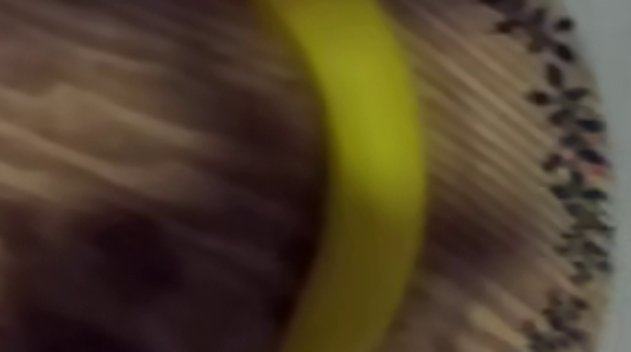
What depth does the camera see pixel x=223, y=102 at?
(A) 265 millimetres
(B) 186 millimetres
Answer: (A) 265 millimetres
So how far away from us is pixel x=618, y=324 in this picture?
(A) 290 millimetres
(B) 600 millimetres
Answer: (A) 290 millimetres
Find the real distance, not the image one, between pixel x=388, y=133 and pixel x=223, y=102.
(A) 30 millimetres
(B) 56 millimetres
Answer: (B) 56 millimetres
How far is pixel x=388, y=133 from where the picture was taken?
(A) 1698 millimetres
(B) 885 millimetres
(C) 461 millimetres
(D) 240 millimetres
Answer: (D) 240 millimetres
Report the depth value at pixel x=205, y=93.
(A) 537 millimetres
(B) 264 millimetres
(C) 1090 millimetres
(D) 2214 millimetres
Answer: (B) 264 millimetres
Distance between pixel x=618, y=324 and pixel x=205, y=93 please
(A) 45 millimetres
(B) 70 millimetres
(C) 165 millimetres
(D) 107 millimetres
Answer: (C) 165 millimetres
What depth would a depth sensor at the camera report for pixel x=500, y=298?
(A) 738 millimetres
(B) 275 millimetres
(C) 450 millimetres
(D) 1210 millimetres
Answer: (B) 275 millimetres
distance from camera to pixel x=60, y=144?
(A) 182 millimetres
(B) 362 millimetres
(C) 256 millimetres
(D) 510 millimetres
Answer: (C) 256 millimetres
